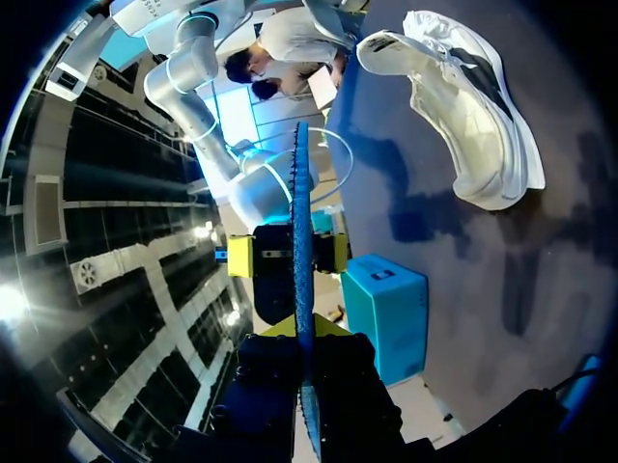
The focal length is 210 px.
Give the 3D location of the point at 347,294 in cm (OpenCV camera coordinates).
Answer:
(15.5, 22.7, 76.3)

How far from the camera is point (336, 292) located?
9.122 ft

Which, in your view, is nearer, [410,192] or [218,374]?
[410,192]

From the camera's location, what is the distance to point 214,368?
176.50 inches

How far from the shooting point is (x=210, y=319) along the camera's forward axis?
5.056 meters

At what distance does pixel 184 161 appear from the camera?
16.364 feet

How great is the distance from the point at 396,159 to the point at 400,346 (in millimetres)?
446

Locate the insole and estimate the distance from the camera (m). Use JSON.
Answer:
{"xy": [301, 193], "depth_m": 0.088}

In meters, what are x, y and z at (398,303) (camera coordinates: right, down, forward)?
(0.196, 0.145, 0.393)

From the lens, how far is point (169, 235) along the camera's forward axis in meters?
4.219

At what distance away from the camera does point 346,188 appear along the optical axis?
0.896m

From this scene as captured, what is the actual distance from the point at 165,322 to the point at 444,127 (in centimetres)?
508.7

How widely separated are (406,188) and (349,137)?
37.7 centimetres

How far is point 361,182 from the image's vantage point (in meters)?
0.692

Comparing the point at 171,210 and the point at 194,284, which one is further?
the point at 194,284

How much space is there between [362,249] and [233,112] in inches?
65.87

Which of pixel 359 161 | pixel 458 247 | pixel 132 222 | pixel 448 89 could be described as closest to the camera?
pixel 448 89

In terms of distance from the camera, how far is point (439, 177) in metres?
0.292
